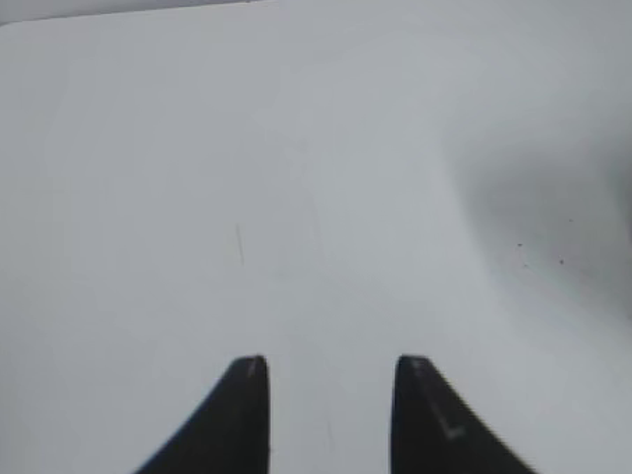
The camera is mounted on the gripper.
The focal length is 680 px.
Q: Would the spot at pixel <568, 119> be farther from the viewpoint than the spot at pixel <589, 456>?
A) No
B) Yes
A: B
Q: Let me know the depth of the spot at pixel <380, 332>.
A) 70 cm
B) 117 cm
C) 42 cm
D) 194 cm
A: C
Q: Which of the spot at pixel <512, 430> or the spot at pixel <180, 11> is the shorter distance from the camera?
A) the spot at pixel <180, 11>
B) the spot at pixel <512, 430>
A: B
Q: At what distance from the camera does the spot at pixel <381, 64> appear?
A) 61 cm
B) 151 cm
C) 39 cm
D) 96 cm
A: A
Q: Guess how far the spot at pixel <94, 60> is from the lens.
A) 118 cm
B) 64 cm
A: B
